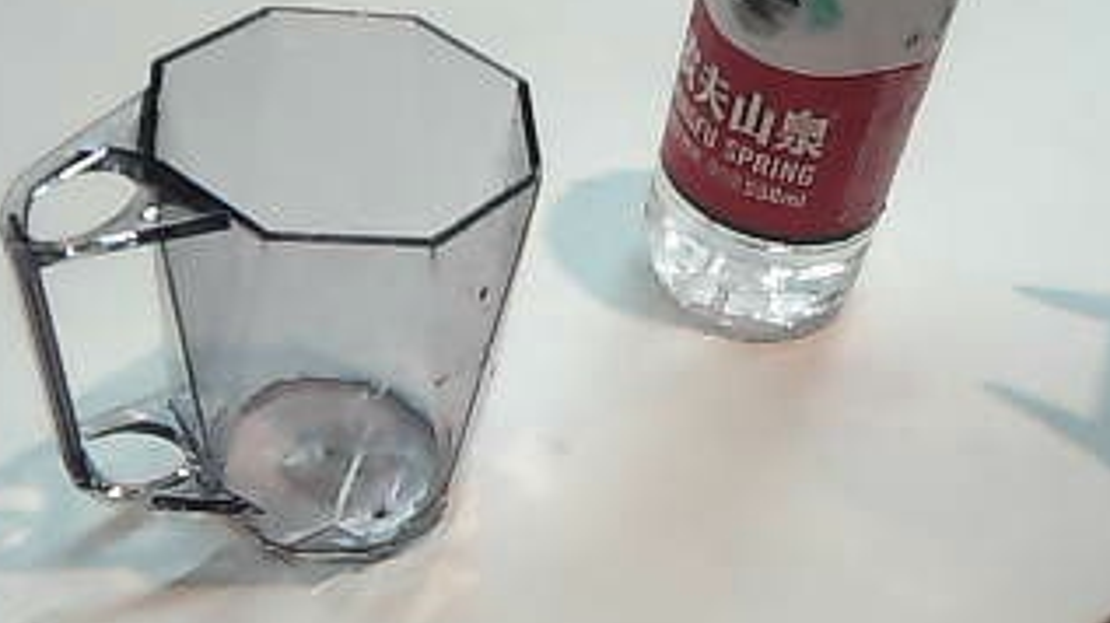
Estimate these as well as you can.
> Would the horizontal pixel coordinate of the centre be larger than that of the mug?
yes
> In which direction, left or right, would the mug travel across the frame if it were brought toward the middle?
right
